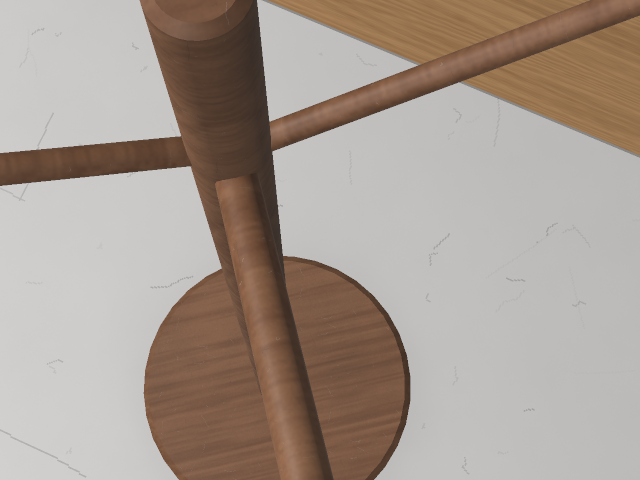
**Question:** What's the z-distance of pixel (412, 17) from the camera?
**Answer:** roughly 153.9 cm

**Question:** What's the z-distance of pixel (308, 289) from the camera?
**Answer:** roughly 63.3 cm

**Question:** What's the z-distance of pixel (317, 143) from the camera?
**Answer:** roughly 66.6 cm

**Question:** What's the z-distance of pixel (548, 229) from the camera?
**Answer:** roughly 65.5 cm

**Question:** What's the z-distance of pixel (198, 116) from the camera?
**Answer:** roughly 23.0 cm

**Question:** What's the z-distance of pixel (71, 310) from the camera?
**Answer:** roughly 64.5 cm

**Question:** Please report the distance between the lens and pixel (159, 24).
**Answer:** roughly 19.6 cm

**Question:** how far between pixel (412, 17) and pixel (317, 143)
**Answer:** roughly 90.4 cm

